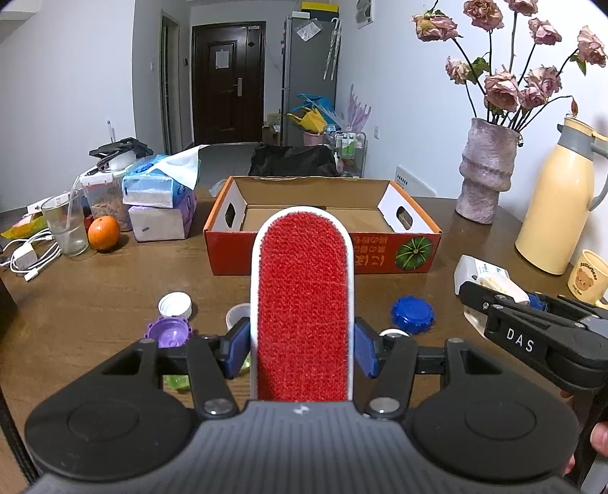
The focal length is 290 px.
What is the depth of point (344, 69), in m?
2.338
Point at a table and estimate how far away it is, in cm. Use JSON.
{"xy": [114, 296], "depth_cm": 33.3}
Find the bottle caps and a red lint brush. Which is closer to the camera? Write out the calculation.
Bottle caps: at (412, 314), depth ≈ 31.3 cm
Red lint brush: at (303, 304), depth ≈ 13.3 cm
Depths: 13.3 < 31.3
Answer: red lint brush
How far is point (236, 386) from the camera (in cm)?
24.6
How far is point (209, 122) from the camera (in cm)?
415.3
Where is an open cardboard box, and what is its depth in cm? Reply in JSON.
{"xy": [393, 253], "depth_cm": 38.2}
